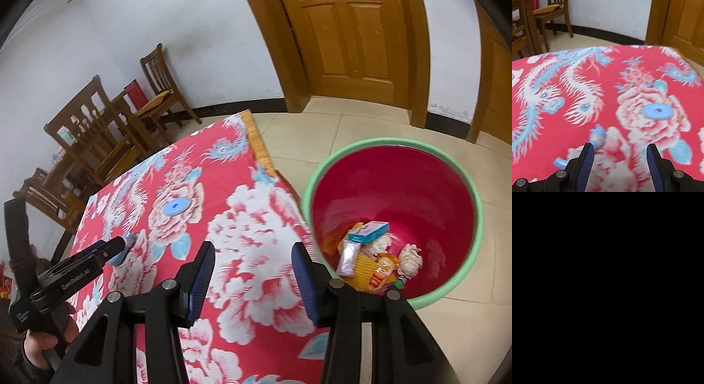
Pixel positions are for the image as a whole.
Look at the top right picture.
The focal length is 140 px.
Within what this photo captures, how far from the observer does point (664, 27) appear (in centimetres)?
130.5

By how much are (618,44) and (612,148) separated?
145.9 centimetres

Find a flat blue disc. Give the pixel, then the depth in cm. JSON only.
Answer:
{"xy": [657, 111], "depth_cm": 20.4}

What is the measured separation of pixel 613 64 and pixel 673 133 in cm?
18.1

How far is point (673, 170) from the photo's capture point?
75mm

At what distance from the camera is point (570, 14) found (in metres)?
1.550

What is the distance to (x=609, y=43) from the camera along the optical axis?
4.928ft

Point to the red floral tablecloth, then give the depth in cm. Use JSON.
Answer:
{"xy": [533, 137], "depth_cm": 17.8}

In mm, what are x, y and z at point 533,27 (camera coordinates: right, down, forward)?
(-649, -604, 1008)

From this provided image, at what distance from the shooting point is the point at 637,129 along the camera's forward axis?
0.611ft

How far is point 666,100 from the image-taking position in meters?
0.222

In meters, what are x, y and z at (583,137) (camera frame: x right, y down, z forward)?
(-0.033, 0.053, 0.180)

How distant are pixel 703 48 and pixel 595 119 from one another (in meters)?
1.469

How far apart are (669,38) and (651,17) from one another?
1.280 feet

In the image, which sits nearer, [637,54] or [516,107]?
[516,107]

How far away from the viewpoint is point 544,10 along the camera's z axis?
1.229 meters

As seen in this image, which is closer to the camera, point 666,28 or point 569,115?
point 569,115

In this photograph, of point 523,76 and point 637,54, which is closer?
point 523,76

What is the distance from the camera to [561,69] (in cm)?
28.3
